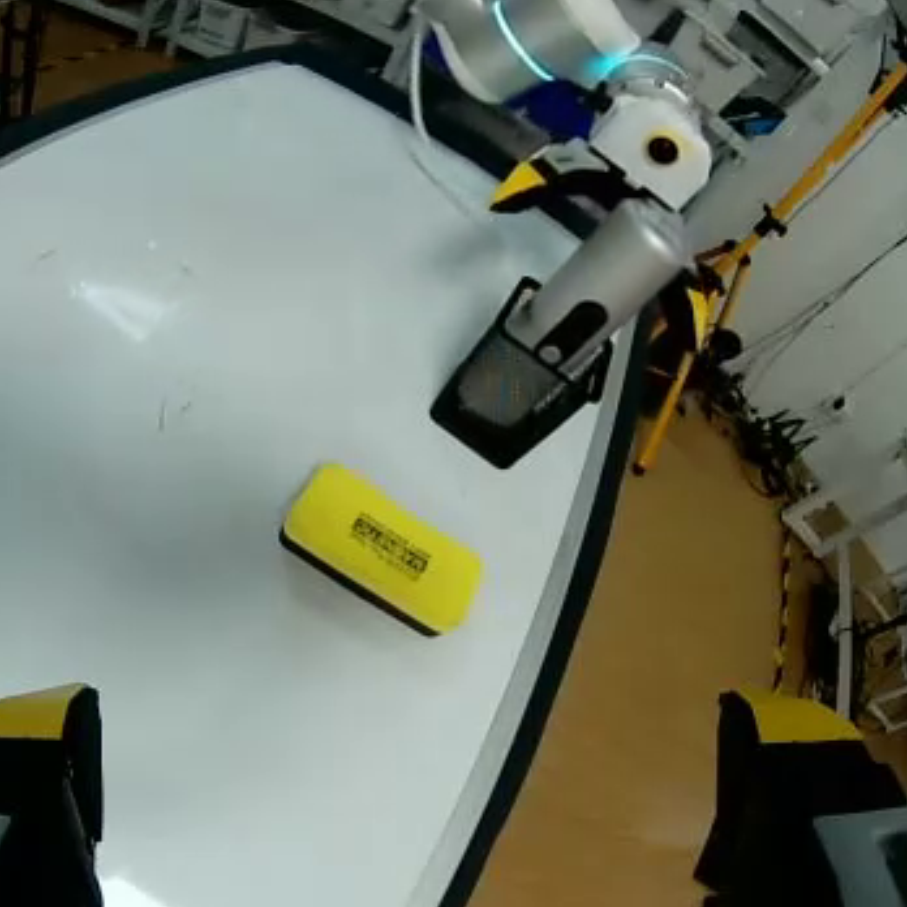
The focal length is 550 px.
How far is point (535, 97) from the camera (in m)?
1.506
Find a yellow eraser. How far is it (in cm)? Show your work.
Location: (347, 527)
Opposite edges: (301, 497), (468, 608)
Apparent span = sqrt((468 - 301)**2 + (608 - 497)**2) = 201 px
Physical span ~ 11.2 cm
Depth = focal length * physical span / apparent span = 550 * 11.2 / 201 = 30.6 cm
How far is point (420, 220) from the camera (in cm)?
51.4
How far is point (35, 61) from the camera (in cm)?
106.1
